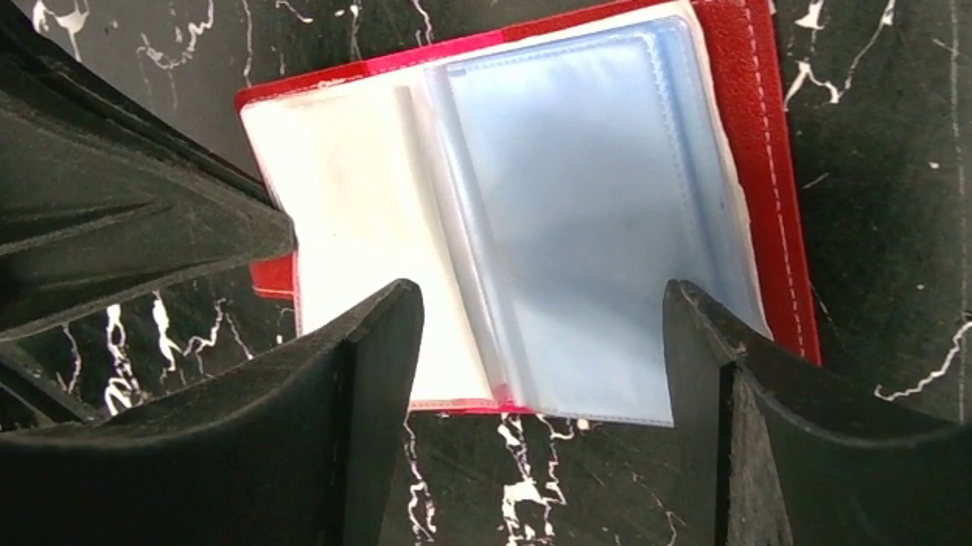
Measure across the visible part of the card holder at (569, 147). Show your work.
True size: about 9.5 cm
Edge pixels: (543, 44), (642, 421)
Size in the image = sqrt((642 - 543)^2 + (421 - 44)^2) = 390 px
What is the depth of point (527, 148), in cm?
15.5
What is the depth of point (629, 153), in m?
0.145
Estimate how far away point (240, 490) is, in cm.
6.7
